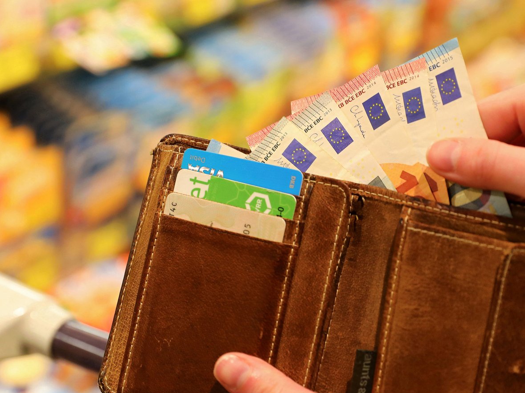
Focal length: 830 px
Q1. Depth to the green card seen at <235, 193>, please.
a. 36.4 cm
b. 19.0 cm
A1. a. 36.4 cm

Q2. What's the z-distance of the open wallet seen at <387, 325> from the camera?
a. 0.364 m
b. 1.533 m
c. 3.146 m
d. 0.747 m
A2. a. 0.364 m

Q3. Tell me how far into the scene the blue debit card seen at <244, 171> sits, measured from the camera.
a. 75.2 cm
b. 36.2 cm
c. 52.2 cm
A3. b. 36.2 cm

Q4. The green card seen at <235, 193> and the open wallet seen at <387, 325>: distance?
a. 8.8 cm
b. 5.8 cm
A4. a. 8.8 cm

